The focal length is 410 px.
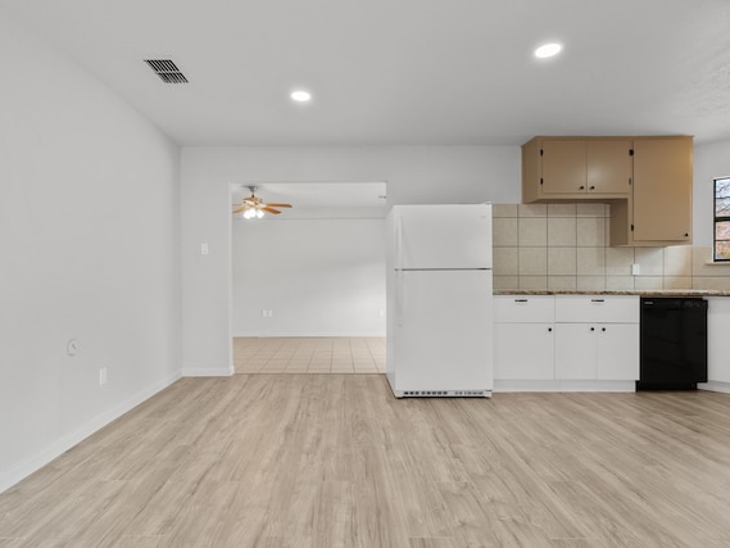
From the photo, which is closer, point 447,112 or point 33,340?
point 33,340

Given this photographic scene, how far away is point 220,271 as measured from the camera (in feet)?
14.0

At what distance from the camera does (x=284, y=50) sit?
245 centimetres

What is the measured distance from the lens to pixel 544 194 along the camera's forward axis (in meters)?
3.97

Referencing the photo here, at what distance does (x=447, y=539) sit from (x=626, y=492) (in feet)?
3.31

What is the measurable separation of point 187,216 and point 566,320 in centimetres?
384

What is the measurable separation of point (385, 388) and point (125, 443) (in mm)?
2128

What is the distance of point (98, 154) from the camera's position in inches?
111

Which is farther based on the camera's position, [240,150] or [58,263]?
[240,150]

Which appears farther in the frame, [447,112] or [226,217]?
[226,217]

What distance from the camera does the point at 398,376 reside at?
3490mm

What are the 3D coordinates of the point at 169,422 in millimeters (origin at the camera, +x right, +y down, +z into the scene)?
(-1386, 1058, 2907)

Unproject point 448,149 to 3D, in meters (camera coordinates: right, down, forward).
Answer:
(0.87, -1.30, 4.31)

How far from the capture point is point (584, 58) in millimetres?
2558

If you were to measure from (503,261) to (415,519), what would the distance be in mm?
3045

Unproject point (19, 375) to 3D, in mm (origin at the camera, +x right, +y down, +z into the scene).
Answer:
(-1763, 518, 2080)

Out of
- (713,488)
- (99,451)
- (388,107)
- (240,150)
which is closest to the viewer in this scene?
(713,488)

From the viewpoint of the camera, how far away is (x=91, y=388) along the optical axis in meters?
2.71

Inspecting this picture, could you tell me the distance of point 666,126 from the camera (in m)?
3.73

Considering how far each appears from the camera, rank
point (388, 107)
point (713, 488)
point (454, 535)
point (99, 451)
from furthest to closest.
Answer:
point (388, 107) → point (99, 451) → point (713, 488) → point (454, 535)

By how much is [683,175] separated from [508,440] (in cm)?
323

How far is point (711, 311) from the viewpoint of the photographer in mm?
3682

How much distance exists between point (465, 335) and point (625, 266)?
2087 millimetres
